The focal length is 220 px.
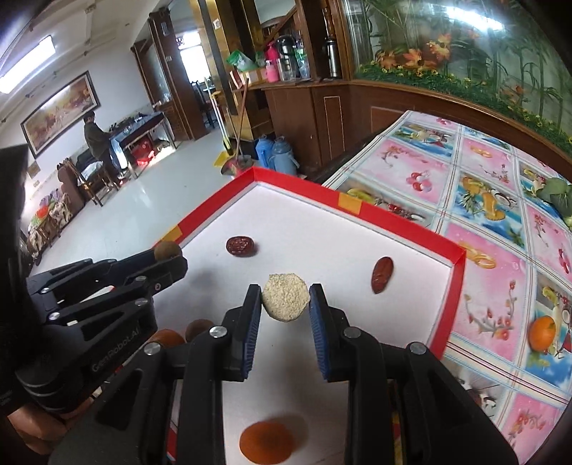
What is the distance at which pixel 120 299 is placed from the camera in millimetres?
87

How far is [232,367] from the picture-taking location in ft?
0.214

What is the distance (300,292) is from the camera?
11.7 centimetres

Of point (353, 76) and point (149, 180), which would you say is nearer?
point (353, 76)

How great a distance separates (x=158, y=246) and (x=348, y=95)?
1404 millimetres

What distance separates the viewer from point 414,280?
166 millimetres

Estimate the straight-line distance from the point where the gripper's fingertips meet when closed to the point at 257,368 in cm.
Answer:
6.5

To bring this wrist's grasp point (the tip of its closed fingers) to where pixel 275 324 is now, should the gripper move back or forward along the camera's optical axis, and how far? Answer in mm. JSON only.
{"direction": "forward", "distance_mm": 34}

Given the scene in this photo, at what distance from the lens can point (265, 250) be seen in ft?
0.702

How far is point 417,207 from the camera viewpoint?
23.3cm

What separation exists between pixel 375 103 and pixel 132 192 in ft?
9.638

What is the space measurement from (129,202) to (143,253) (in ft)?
9.106

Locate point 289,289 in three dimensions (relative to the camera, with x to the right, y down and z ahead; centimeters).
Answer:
(0.3, 2.9, 11.7)

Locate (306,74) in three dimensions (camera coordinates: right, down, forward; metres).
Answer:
(0.161, -1.119, 1.227)

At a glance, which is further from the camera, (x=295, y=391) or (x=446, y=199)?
(x=446, y=199)

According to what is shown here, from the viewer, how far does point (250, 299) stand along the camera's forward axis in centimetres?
10.5

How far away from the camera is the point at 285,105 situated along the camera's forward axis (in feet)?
4.409

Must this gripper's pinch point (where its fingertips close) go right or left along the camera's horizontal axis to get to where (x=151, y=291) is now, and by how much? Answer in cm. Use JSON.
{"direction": "left", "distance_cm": 7.7}

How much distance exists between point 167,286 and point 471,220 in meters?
0.323

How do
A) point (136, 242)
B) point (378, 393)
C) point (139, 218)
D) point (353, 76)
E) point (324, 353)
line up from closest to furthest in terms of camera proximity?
1. point (378, 393)
2. point (324, 353)
3. point (353, 76)
4. point (136, 242)
5. point (139, 218)

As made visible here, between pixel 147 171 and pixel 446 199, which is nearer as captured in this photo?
pixel 446 199

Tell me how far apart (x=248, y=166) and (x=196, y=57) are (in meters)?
2.901

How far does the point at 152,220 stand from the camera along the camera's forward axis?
179.6cm

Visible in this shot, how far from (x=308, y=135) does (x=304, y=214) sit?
1.361m

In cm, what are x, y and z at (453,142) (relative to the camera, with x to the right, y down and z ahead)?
(35.4, -19.5, 32.5)

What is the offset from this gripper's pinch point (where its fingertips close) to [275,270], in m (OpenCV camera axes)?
(-0.009, -0.005, 0.067)

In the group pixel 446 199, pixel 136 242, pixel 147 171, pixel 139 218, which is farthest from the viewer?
pixel 147 171
